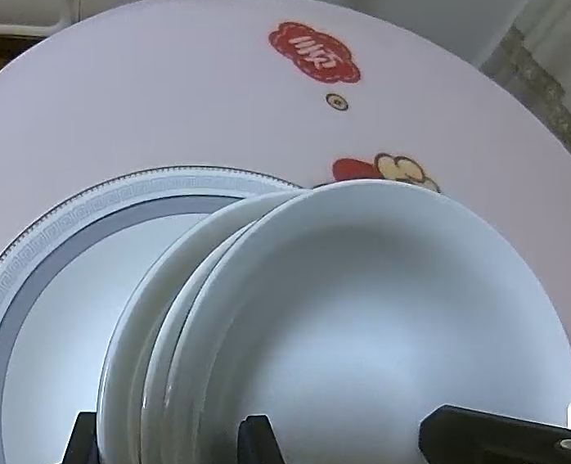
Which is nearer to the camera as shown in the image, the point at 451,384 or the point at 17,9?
the point at 451,384

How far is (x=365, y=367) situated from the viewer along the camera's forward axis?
16.7 centimetres

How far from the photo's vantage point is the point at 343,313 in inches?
6.47

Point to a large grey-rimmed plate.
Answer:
(6, 350)

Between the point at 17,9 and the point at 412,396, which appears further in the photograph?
the point at 17,9

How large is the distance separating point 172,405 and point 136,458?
0.59 inches

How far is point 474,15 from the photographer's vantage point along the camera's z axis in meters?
1.69

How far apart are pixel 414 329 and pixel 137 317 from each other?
0.317 feet

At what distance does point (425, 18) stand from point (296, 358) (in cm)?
183.7

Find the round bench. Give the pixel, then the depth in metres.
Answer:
(88,121), 0.342 metres

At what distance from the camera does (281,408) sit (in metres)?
0.15

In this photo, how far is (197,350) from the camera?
11.7 cm

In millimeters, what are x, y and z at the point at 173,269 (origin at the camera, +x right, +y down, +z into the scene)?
(-28, 9, 126)

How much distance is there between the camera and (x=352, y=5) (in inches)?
66.12

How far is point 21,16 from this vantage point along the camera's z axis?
3.894 ft

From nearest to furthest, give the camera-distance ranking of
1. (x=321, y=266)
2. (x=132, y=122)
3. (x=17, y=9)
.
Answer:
(x=321, y=266)
(x=132, y=122)
(x=17, y=9)

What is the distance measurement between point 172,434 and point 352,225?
7.9 cm

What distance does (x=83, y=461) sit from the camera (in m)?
0.09

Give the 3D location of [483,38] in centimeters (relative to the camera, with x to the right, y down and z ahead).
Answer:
(77.9, -73.6, 177.3)
